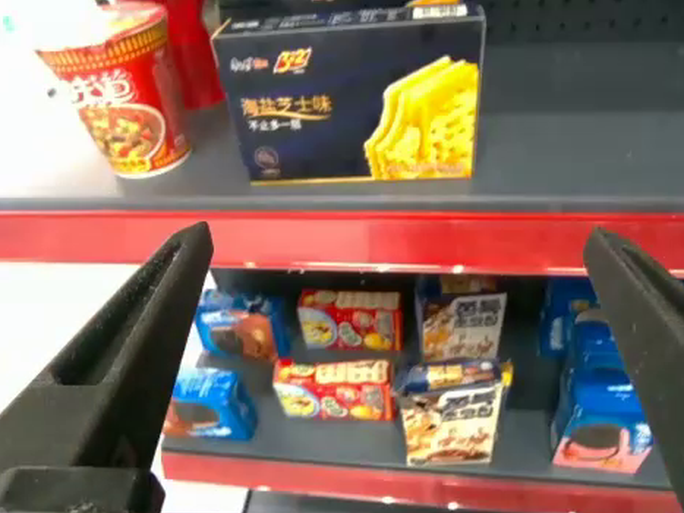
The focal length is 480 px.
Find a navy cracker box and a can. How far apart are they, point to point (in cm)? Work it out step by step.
Navy cracker box: pixel (352, 84), depth: about 29.1 cm
Can: pixel (114, 71), depth: about 31.8 cm
Difference across the image: about 16.0 cm
Depth difference = 31.8 - 29.1 = 2.7 cm
Distance = sqrt(difference across the image^2 + depth difference^2) = sqrt(16.0^2 + 2.7^2) = 16.2 cm
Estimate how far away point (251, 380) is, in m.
0.698
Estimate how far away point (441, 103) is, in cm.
29.4
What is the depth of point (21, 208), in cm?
38.3
